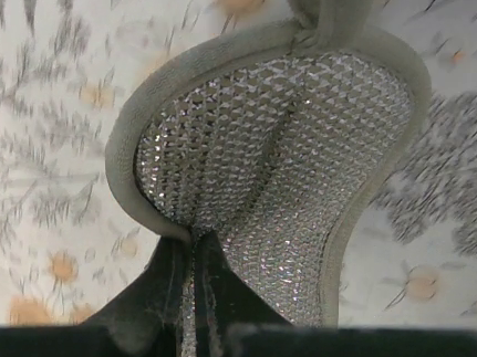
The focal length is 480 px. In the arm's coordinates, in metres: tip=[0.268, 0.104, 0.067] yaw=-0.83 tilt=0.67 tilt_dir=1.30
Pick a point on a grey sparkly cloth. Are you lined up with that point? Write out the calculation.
Grey sparkly cloth: pixel (277, 169)
Spot straight below the gripper: (249, 180)
Offset right in the picture ≈ 0.028 m
Offset up in the picture ≈ 0.028 m
Picture right, in the arm's axes = (cos(yaw), sin(yaw)) = (cos(-0.83), sin(-0.83)) = (0.675, -0.738)
Picture up, in the arm's axes = (-sin(yaw), cos(yaw)) = (0.738, 0.675)
Move = offset right * picture right + offset up * picture up = 0.028 * (0.675, -0.738) + 0.028 * (0.738, 0.675) = (0.040, -0.002) m
New position = tip + move = (0.268, 0.104) + (0.040, -0.002) = (0.308, 0.102) m
Distance to move = sqrt(0.040^2 + (-0.002)^2) = 0.040 m
Lined up (within 0.02 m)? 0.040 >= 0.02, so no
